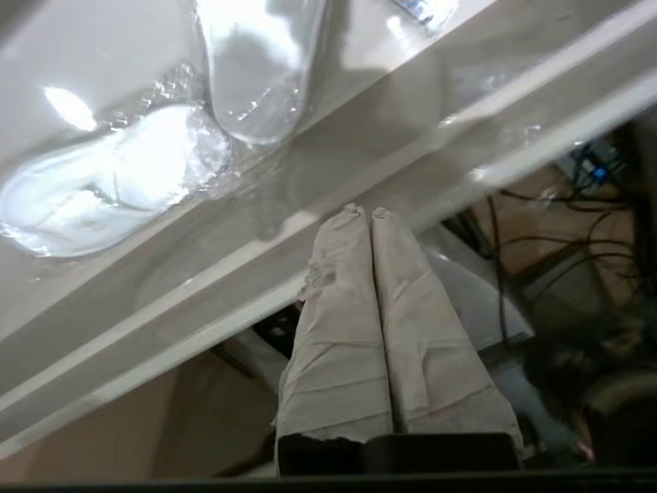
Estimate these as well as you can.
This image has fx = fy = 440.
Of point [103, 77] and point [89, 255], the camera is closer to point [103, 77].
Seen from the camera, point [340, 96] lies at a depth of forty-three centimetres.
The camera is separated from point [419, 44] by forty centimetres.
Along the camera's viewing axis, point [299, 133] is forty-four centimetres out.
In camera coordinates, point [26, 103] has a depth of forty-one centimetres.
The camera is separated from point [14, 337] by fifty-nine centimetres.
